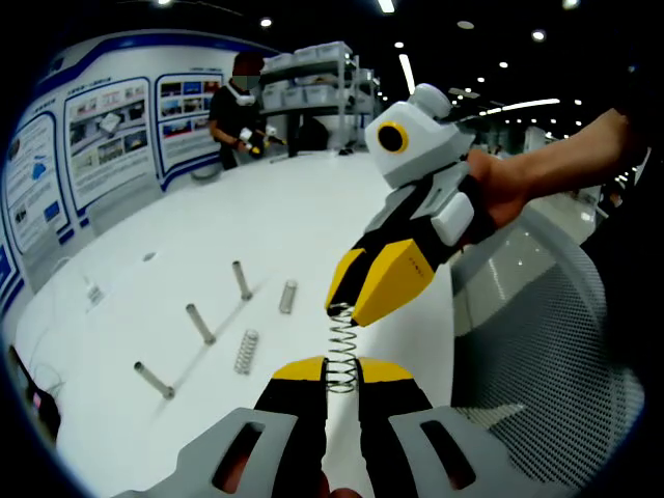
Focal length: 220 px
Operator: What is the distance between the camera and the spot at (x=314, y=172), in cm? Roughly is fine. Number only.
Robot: 94
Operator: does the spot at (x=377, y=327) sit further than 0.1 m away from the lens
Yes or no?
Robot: yes
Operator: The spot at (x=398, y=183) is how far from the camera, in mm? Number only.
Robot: 178
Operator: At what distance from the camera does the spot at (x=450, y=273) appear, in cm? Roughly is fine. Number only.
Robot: 34
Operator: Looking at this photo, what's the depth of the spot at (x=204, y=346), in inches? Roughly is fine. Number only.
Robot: 8
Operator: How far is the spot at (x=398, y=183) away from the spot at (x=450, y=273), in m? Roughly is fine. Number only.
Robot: 0.23
